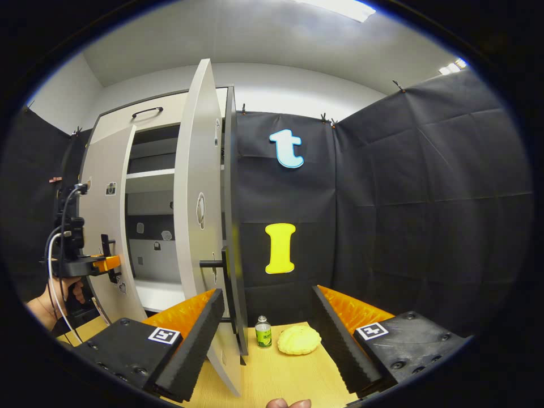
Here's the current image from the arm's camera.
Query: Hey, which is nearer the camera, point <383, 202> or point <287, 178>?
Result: point <383, 202>
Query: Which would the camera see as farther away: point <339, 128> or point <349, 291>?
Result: point <339, 128>
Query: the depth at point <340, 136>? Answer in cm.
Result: 116
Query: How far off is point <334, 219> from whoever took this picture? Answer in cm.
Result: 113
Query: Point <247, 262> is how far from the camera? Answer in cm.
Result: 95
